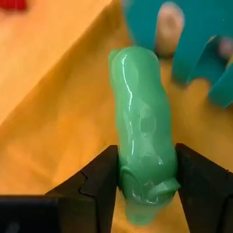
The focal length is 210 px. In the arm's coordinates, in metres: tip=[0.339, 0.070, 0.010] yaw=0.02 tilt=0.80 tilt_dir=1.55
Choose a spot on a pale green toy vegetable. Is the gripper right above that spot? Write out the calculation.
Pale green toy vegetable: at (143, 136)
Spot straight below the gripper: (141, 155)
Error right in the picture ≈ -0.002 m
Error up in the picture ≈ 0.003 m
Picture right, in the arm's axes = (cos(yaw), sin(yaw)) = (cos(0.02), sin(0.02)) = (1.000, 0.020)
Picture up, in the arm's axes = (-sin(yaw), cos(yaw)) = (-0.020, 1.000)
Move = error right * picture right + error up * picture up = -0.002 * (1.000, 0.020) + 0.003 * (-0.020, 1.000) = (-0.002, 0.003) m
New position = tip + move = (0.339, 0.070) + (-0.002, 0.003) = (0.337, 0.073) m
Distance to move = sqrt((-0.002)^2 + 0.003^2) = 0.004 m
Lined up (within 0.02 m)? 0.004 < 0.02, so yes
